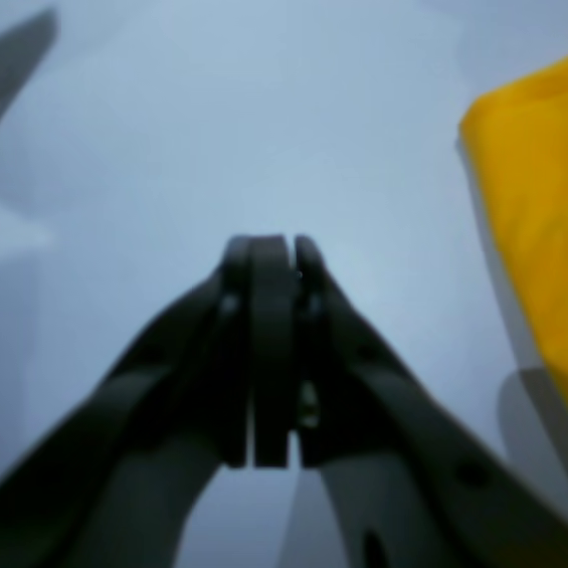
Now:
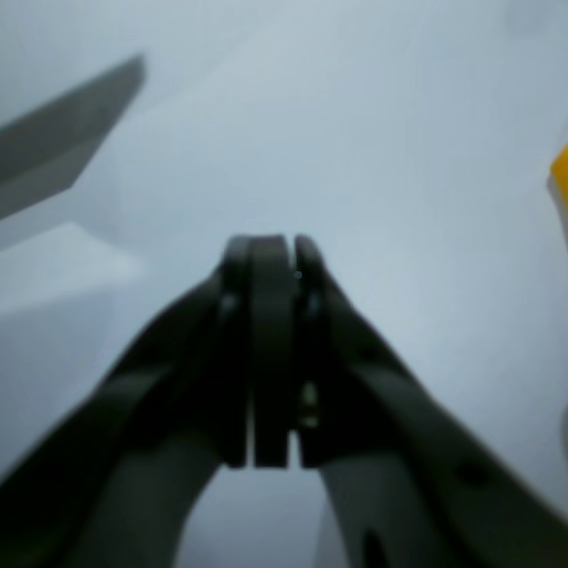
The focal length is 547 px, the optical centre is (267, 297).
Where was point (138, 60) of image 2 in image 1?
[48, 16]
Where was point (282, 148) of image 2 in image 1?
[193, 107]
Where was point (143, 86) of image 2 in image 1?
[53, 44]
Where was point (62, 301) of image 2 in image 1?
out of view
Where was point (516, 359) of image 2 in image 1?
[419, 323]
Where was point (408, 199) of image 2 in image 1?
[317, 160]
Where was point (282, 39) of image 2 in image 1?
out of view
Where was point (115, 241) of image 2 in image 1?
[20, 208]
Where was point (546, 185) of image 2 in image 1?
[454, 144]
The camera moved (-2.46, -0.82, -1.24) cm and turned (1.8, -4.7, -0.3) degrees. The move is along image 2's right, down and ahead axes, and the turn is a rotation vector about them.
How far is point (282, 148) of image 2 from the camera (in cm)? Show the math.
In image 1: (193, 107)
Lens distortion: small
Corrected for the turn = (193, 107) rotated by (-1.8, 4.7, 0.3) degrees = (240, 127)
Disparity in x = 240 − 282 = -42 px
Pixels from centre = 240 − 267 = -27 px
Depth = (focal length × move right − pixels from centre × move ahead) / disparity = (547 × (-2.46) − (-27) × (-1.24)) / (-42) = (-1345.62 − 33.48) / (-42) = -1379.1 / (-42) = 32.8 cm
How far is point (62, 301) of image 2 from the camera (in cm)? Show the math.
In image 1: out of view, so can't triangulate
Estimated depth ≈ 39.7 cm
